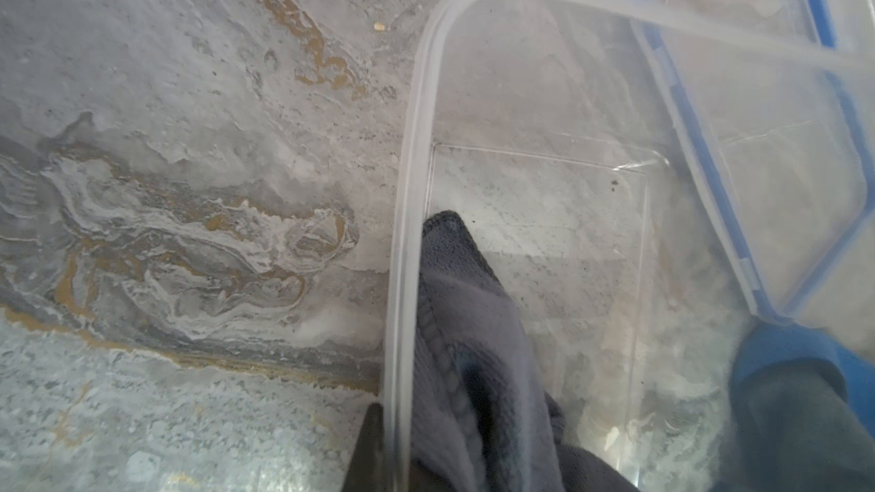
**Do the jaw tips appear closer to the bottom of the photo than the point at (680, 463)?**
No.

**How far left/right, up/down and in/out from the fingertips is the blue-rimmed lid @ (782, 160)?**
Right 25.1 centimetres, up 1.8 centimetres, forward 15.9 centimetres.

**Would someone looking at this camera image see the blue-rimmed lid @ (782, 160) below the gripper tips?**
No.

